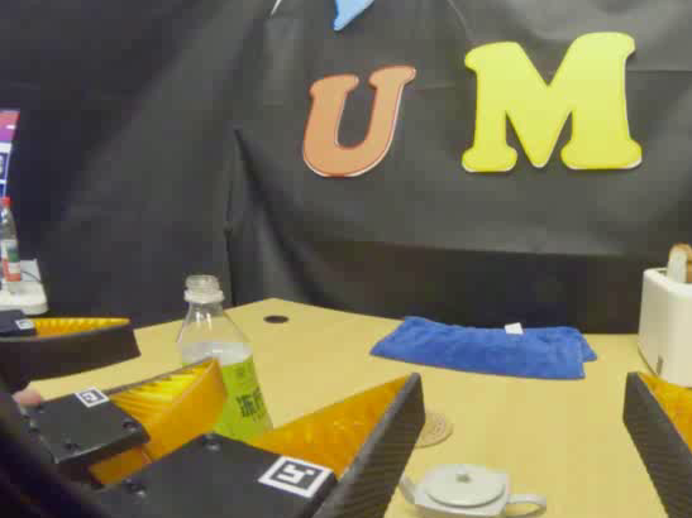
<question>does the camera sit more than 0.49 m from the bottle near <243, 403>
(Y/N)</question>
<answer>N</answer>
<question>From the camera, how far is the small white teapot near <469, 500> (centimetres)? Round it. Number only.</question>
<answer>22</answer>
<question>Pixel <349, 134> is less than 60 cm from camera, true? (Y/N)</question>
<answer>N</answer>
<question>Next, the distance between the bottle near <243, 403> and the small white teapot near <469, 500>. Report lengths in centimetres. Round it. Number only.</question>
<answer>18</answer>
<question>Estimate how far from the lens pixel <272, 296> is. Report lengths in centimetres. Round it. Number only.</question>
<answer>121</answer>
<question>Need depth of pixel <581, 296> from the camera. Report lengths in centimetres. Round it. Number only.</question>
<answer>68</answer>
